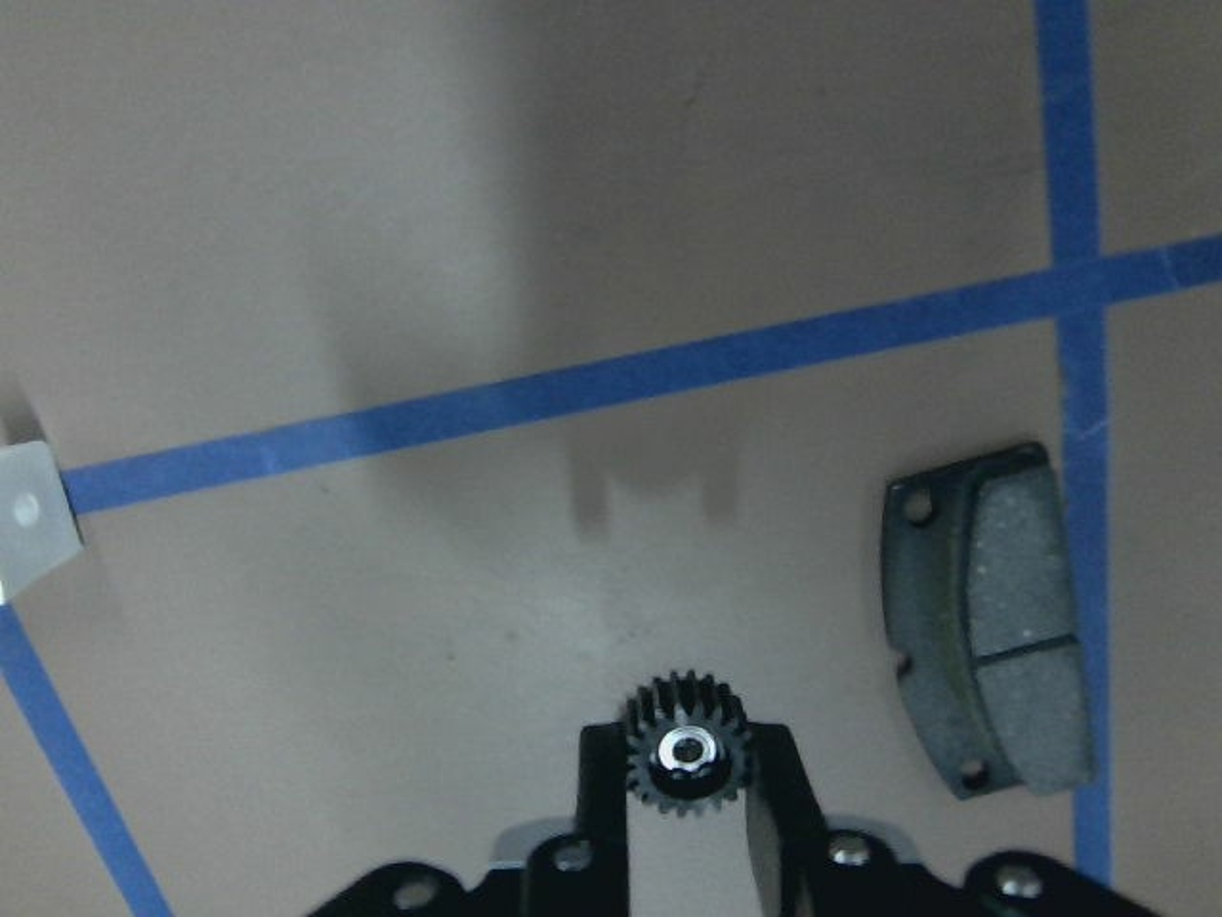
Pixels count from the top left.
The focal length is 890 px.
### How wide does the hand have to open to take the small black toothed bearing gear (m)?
0.021 meters

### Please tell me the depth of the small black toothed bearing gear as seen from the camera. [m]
0.150 meters

